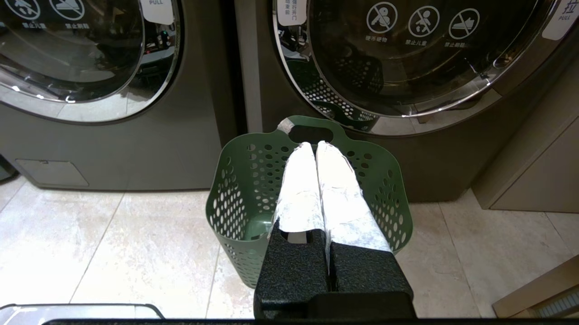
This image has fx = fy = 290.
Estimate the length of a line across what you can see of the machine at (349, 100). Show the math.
Actual size: about 67.8 cm
Edge pixels: (246, 100), (537, 100)
Apparent size = 537 - 246 = 291 px
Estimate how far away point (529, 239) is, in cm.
87.5
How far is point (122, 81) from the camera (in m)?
0.629
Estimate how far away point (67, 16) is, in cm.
53.4
